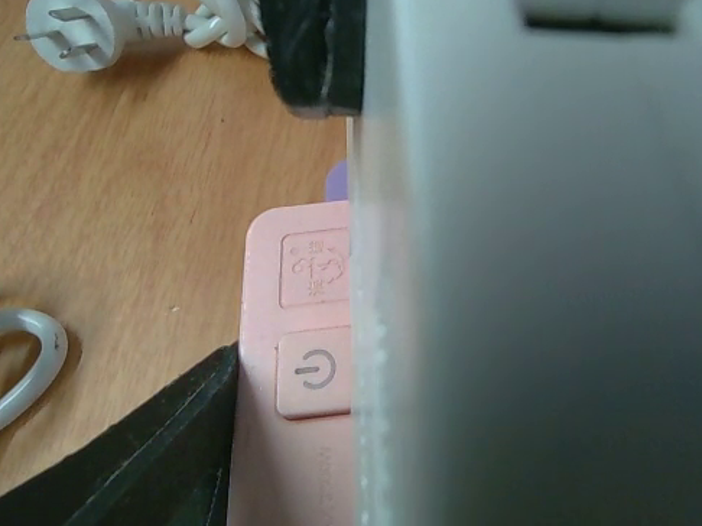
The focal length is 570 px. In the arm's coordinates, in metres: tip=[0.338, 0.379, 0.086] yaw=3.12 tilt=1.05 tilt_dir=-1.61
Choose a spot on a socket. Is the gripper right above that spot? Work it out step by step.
Socket: at (305, 335)
Where the gripper would land: (441, 380)
Gap right in the picture ~ -0.021 m
Gap up in the picture ~ 0.004 m
Picture right, in the arm's axes = (cos(yaw), sin(yaw)) = (cos(3.12), sin(3.12)) = (-1.000, 0.022)
Picture up, in the arm's axes = (-sin(yaw), cos(yaw)) = (-0.022, -1.000)
Move = gap right * picture right + gap up * picture up = -0.021 * (-1.000, 0.022) + 0.004 * (-0.022, -1.000) = (0.021, -0.004) m
Goal = tip + move = (0.338, 0.379) + (0.021, -0.004) = (0.359, 0.375) m
Distance to move = sqrt(0.021**2 + (-0.004)**2) = 0.021 m
Lined up (within 0.02 m)? 0.021 >= 0.02, so no
